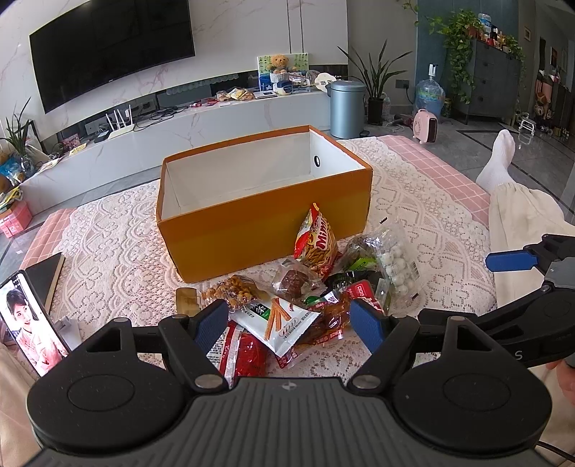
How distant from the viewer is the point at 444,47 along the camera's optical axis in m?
1.776

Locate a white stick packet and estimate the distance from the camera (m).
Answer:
(279, 322), 0.277 m

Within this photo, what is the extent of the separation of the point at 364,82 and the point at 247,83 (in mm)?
962

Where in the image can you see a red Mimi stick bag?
(318,246)

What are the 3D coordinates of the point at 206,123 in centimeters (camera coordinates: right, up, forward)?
(-53.6, 76.1, 157.3)

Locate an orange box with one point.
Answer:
[259, 226]

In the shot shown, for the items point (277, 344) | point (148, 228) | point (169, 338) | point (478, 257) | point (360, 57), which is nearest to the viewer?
point (169, 338)

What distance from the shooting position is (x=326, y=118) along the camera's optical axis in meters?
1.809

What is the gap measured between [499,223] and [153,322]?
57.0 cm

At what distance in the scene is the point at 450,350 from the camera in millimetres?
66

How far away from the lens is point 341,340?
29.4 centimetres

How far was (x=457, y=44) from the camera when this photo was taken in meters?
1.643

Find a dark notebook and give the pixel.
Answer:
[47,275]

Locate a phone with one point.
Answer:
[31,323]

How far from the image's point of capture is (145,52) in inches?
47.61

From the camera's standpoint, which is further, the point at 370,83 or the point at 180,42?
the point at 370,83

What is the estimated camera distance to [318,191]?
1.113ft

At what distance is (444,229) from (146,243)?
535 mm

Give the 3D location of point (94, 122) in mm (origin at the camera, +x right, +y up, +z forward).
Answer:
(-1399, 854, 1417)

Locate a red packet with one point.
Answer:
[246,356]

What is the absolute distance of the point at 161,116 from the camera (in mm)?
1543
